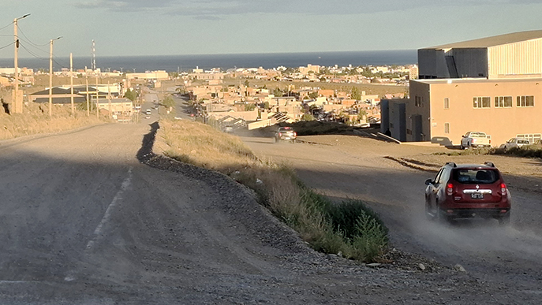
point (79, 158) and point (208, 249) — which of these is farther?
point (79, 158)

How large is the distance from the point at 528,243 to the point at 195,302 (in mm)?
8958

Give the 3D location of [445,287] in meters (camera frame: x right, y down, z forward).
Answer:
(2.38, 1.85, 12.29)

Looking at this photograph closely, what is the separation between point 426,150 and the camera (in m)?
69.2

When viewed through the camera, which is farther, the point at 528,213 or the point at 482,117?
the point at 482,117

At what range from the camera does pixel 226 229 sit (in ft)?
56.3

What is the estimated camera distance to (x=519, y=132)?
244 feet

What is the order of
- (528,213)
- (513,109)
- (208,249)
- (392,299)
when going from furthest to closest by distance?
(513,109) > (528,213) > (208,249) > (392,299)

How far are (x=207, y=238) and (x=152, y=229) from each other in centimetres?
150

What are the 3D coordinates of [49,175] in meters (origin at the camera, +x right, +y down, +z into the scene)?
(-6.62, 0.69, 28.10)

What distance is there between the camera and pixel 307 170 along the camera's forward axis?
1626 inches

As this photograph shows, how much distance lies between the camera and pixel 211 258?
1432 centimetres

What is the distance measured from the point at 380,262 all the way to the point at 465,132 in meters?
62.2

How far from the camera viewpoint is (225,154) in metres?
35.4

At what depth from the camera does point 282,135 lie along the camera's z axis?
78.3 meters

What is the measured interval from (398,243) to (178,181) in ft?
32.6

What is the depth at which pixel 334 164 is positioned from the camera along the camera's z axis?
4680cm

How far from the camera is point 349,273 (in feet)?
43.1

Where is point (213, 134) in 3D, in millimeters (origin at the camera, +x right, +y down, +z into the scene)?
(-3211, -1018, 51885)

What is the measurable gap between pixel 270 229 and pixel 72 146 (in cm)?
2632

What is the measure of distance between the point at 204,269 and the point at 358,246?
2.73m

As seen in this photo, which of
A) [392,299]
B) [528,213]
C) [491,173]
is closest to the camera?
[392,299]

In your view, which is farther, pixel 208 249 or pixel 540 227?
pixel 540 227
